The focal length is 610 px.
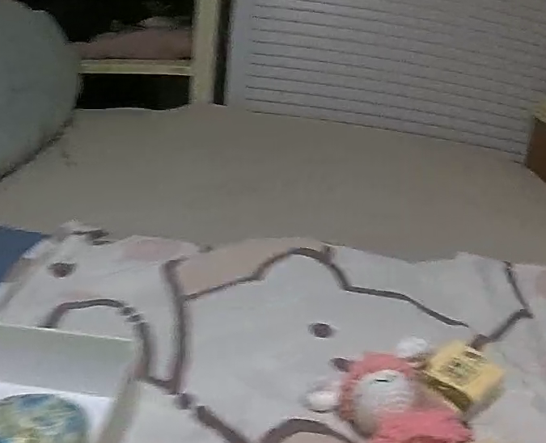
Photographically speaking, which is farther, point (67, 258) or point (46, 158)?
point (46, 158)

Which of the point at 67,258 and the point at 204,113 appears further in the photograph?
the point at 204,113

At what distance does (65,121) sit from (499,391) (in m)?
0.845

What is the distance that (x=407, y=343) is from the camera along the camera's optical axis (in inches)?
16.19

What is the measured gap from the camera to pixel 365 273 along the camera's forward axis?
0.585 meters

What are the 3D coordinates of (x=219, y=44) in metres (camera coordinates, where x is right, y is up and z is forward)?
(-0.101, 0.346, 1.136)

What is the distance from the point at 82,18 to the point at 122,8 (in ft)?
0.296

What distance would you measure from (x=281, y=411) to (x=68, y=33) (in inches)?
42.51

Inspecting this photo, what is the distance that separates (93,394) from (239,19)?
2.963ft

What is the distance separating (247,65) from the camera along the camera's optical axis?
3.800 feet

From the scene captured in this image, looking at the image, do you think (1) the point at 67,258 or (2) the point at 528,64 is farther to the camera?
(2) the point at 528,64

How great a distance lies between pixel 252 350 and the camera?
1.479 ft

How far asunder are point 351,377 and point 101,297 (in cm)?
23.8

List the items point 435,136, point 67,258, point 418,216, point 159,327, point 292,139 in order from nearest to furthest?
1. point 159,327
2. point 67,258
3. point 418,216
4. point 292,139
5. point 435,136

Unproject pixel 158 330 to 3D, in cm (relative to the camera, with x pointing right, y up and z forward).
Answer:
(-9.1, -8.6, 47.3)

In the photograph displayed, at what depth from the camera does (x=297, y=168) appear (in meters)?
0.898

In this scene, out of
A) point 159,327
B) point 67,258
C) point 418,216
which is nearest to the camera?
point 159,327

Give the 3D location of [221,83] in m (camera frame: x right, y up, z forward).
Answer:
(-0.100, 0.274, 1.173)

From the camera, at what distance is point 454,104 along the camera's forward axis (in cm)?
114.8

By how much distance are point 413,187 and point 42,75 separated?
2.061 ft

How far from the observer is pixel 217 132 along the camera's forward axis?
1016mm

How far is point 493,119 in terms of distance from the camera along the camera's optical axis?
3.769ft

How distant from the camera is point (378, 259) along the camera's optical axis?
613 mm
